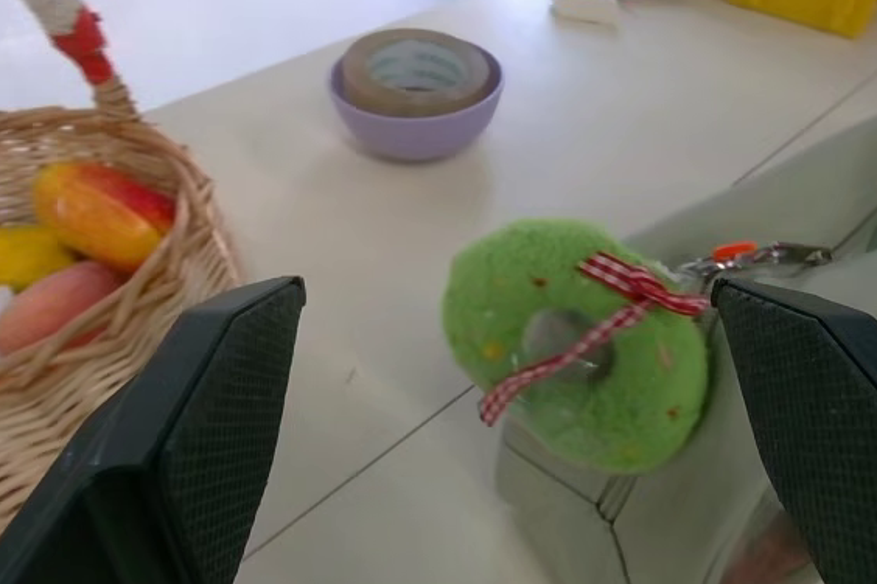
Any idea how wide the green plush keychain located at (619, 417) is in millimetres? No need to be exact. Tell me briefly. That'd be about 70 mm.
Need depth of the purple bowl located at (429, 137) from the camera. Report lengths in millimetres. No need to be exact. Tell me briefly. Roughly 433 mm from the viewpoint.
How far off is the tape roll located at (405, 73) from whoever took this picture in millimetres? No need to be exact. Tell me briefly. Roughly 482 mm.
